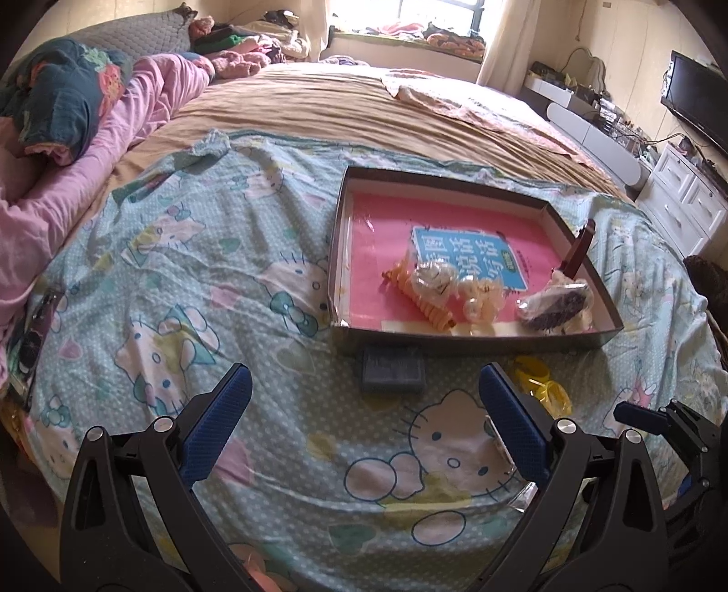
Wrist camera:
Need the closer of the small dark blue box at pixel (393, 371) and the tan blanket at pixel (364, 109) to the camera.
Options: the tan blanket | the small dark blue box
the small dark blue box
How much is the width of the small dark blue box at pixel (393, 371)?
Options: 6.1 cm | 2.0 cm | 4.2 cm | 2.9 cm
4.2 cm
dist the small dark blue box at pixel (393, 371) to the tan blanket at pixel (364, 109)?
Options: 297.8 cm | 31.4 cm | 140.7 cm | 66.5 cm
66.5 cm
